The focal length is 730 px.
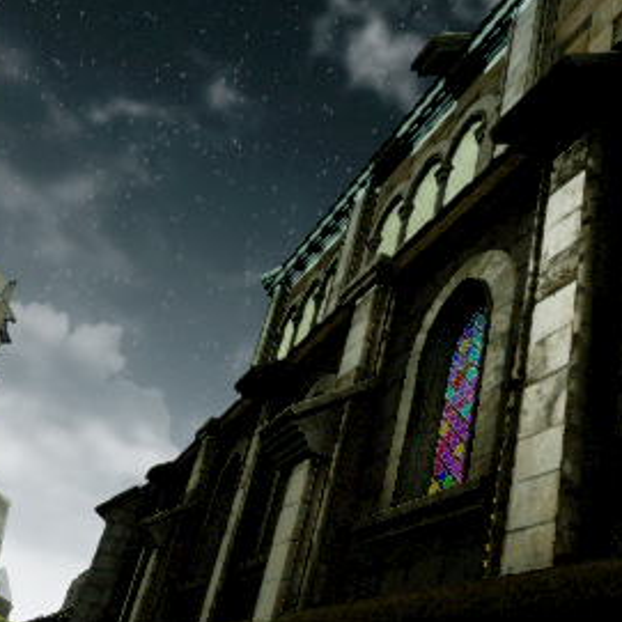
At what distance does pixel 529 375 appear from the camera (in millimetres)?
4437

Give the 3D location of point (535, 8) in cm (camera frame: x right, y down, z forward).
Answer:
(270, -372, 1041)

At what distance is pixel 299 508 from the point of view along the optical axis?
5.92 m

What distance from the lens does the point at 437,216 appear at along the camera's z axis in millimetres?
6766

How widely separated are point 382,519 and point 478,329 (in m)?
1.88

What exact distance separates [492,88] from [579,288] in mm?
7285

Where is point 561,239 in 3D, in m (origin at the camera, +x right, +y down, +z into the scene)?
(1.46, -0.39, 4.83)

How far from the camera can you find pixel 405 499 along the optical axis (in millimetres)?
5492

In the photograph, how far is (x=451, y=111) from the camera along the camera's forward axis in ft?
39.8

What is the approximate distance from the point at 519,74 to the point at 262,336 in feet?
27.3

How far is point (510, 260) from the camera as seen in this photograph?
568 cm

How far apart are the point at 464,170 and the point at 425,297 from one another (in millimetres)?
4950

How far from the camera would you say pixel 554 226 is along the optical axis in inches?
196

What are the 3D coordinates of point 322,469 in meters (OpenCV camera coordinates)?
(0.07, 1.35, 6.12)

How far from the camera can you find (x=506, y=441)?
14.0 feet

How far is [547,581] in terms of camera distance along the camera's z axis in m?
3.15
